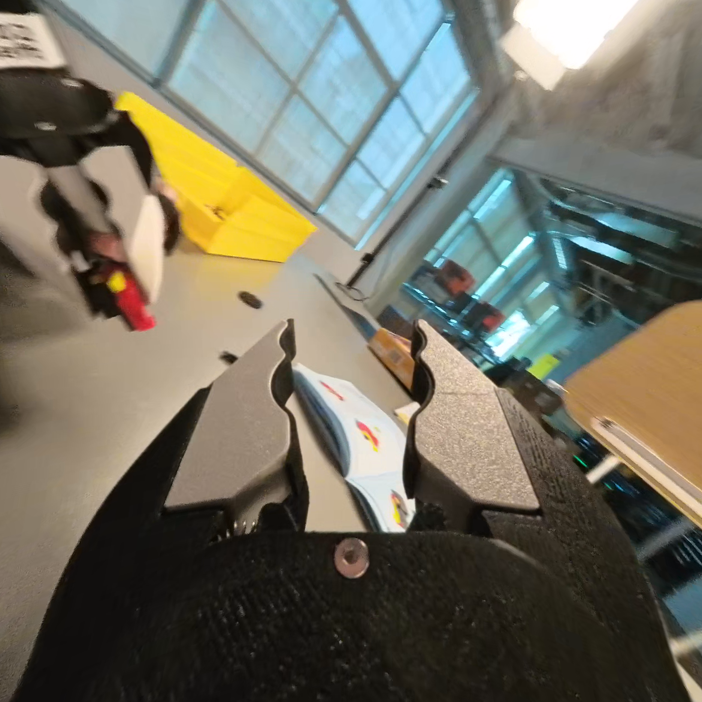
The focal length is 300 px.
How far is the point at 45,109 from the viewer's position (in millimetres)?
170

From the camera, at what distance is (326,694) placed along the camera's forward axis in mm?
38

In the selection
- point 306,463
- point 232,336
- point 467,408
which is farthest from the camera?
point 232,336

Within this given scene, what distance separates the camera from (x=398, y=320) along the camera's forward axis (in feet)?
13.39

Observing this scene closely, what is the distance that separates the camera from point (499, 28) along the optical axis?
2227 millimetres

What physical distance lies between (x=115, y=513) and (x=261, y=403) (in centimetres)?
3.8

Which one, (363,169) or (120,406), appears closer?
(120,406)

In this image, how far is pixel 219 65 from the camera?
218.9cm

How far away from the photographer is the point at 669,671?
0.04 m

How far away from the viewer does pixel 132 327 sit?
0.487ft

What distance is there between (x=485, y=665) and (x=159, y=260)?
20.2 centimetres

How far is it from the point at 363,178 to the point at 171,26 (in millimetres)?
1852

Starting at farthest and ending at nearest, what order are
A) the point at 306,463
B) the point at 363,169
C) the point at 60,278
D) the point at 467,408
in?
the point at 363,169, the point at 306,463, the point at 60,278, the point at 467,408

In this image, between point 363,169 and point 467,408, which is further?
point 363,169

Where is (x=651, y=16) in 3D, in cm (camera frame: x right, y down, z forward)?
(63.0, -70.3, 61.8)

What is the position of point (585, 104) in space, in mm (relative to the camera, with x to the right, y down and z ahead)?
(2142, -2248, 2701)

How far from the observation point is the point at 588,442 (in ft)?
14.24

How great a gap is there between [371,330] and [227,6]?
9.121ft

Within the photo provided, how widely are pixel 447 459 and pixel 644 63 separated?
3656mm

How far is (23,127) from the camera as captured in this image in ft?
0.53

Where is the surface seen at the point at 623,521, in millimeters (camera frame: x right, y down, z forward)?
(3117, 1945, 3427)

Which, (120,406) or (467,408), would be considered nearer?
(467,408)

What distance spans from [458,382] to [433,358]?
1.4cm
